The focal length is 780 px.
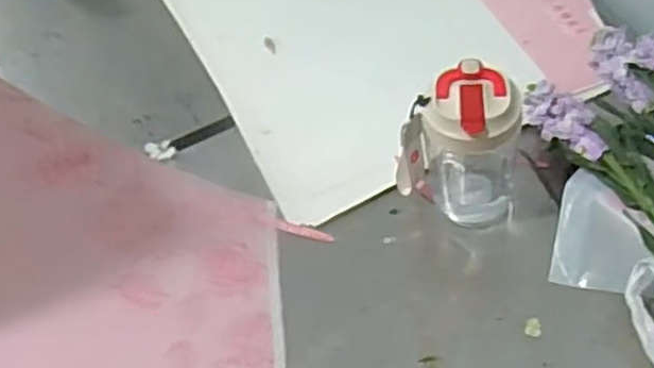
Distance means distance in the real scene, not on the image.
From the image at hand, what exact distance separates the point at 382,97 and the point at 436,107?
234mm

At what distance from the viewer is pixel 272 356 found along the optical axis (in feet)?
2.224

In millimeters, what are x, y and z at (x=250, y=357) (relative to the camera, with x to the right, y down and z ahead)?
(-63, 148, 671)

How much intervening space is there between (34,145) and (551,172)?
0.471 meters

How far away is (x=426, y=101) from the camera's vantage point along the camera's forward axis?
0.660 meters

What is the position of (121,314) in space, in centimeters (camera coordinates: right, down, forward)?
(-16.1, 10.4, 64.5)

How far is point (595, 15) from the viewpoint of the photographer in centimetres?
89.3

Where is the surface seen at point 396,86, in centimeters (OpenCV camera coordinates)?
(8.0, -10.9, 87.6)

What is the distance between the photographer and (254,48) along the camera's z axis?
0.952 meters

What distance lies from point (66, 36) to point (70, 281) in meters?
0.484

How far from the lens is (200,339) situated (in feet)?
2.184

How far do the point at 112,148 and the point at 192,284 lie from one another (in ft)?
0.443

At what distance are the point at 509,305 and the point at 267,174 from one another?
11.45 inches

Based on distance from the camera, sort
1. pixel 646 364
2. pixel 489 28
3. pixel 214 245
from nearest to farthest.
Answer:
pixel 646 364, pixel 214 245, pixel 489 28

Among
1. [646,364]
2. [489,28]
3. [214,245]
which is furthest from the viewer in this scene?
[489,28]

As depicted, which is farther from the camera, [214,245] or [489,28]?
[489,28]

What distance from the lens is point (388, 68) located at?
898 millimetres

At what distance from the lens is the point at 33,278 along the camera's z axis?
0.614m

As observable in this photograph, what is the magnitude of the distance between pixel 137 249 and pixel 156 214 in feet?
0.134

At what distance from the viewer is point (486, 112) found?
2.074 feet

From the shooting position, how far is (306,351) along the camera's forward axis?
2.271 ft
